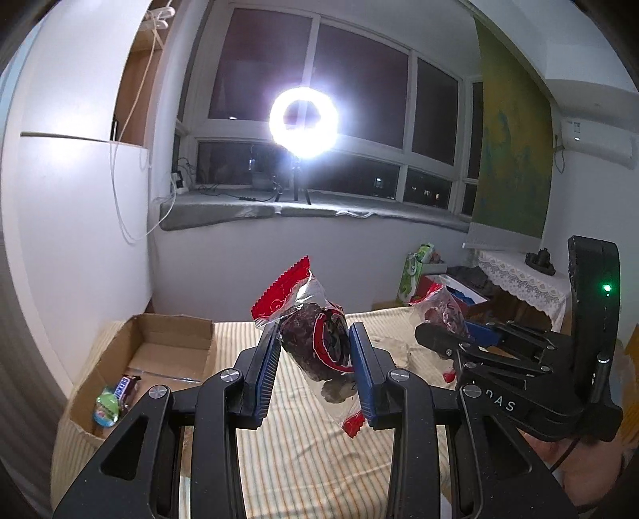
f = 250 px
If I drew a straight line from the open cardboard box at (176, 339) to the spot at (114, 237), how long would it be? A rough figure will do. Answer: 33 centimeters
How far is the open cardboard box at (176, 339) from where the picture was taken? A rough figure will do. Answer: 37 centimeters
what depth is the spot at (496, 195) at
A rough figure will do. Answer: 114 centimeters
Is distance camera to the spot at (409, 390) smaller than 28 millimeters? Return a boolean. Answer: false
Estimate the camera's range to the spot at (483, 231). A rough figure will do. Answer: 119 centimeters
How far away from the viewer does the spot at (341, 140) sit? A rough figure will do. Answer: 156 centimeters
